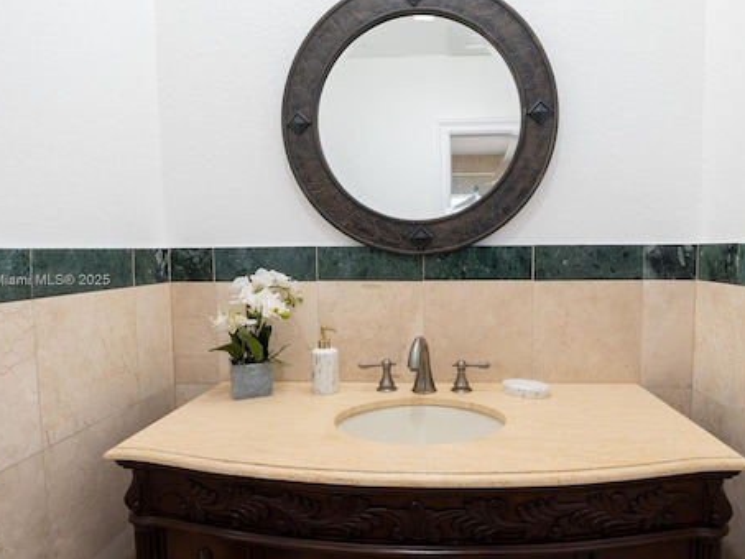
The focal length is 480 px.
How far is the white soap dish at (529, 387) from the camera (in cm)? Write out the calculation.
Edge pixels: (502, 386), (550, 390)
Real span ~ 12.1 cm
Span in pixels = sqrt((550 - 502)**2 + (390 - 386)**2) = 48 px
Depth = focal length * real span / span in pixels = 480 * 12.1 / 48 = 121.0 cm
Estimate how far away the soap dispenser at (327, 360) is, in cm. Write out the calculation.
Edge pixels: (324, 325), (326, 395)
Real span ~ 17.7 cm
Span in pixels = sqrt((326 - 324)**2 + (395 - 325)**2) = 70 px
Depth = focal length * real span / span in pixels = 480 * 17.7 / 70 = 121.4 cm
